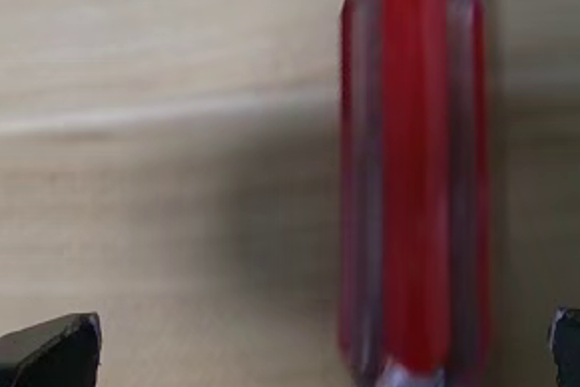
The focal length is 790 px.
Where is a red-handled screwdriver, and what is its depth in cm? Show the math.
Location: (411, 72)
Edge pixels: (345, 355), (485, 355)
Span in the image = 485 - 345 = 140 px
Actual span: about 2.3 cm
Distance from the camera = focal length * actual span / span in the image = 790 * 2.3 / 140 = 13.0 cm
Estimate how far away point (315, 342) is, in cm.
14.9
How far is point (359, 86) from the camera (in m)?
0.135
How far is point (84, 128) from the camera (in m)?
0.167
